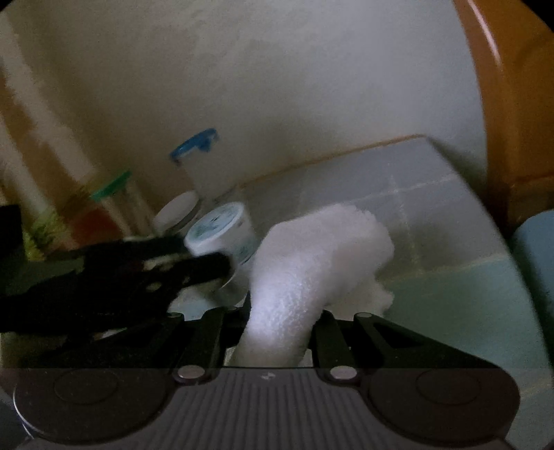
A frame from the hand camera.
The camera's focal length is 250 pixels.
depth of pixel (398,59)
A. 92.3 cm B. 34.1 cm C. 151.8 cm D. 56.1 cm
B
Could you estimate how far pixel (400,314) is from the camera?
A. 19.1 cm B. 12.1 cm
A
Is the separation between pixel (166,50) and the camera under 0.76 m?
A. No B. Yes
B
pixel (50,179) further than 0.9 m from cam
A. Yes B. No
B
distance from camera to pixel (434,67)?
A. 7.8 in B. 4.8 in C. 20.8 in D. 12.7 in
D
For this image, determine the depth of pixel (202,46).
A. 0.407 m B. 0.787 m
A
